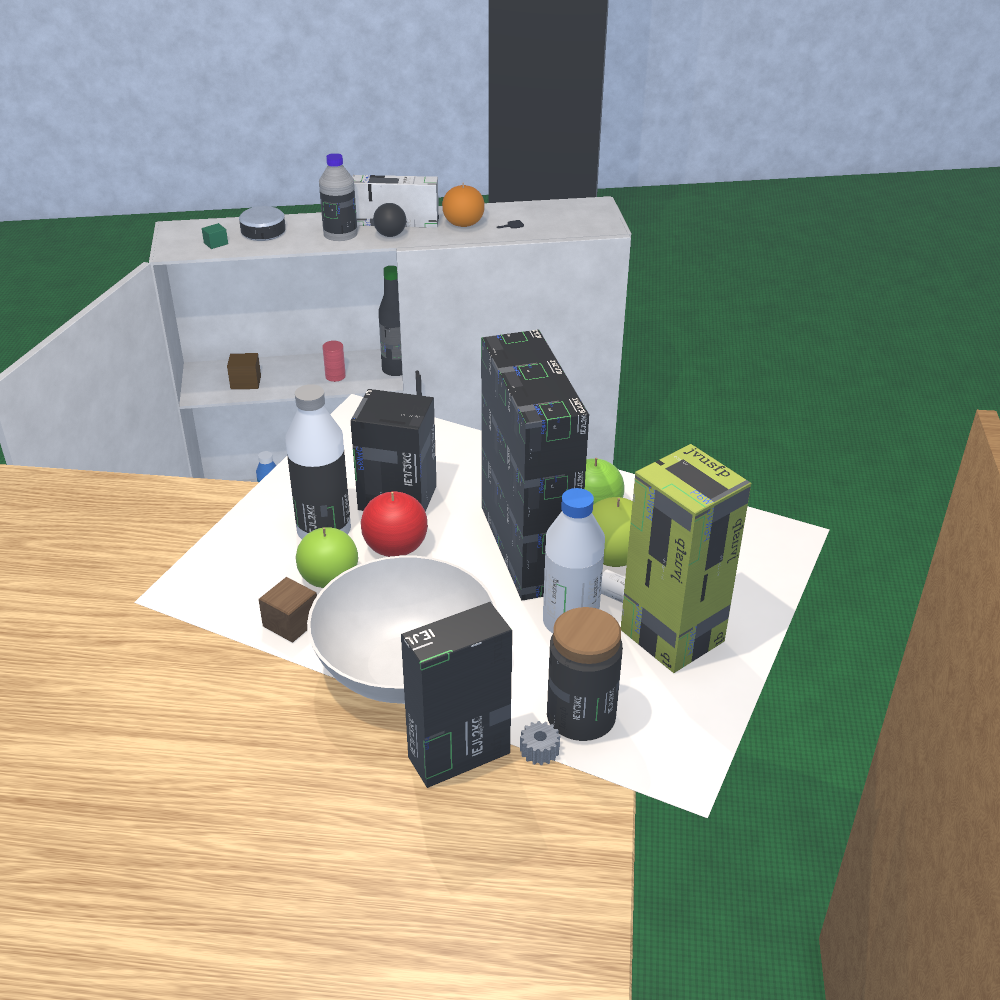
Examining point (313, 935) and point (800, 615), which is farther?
point (800, 615)

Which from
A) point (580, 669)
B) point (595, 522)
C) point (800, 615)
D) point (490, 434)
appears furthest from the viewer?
point (800, 615)

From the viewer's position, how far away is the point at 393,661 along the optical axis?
1209mm

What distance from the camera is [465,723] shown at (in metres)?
1.066

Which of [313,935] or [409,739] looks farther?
[409,739]

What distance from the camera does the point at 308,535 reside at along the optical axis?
1.279 metres

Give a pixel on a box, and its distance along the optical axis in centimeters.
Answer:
(683, 555), 111.6 centimeters

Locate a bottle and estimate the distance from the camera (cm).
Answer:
(317, 465), 128.4 cm

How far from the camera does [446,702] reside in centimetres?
103.8

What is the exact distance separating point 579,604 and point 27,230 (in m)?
3.132

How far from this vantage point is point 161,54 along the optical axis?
11.781 feet

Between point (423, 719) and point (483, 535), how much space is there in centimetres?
36.3

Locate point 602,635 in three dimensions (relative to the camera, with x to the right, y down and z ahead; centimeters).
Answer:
(9.0, 11.9, 107.9)

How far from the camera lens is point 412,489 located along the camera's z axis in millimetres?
1362

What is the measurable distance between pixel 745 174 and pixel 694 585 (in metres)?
3.236

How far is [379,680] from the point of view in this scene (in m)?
1.189

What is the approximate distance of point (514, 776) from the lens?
110.4cm

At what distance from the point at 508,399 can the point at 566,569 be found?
0.570 ft

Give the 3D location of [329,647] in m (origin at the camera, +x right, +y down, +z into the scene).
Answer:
(-0.164, 0.142, 1.188)
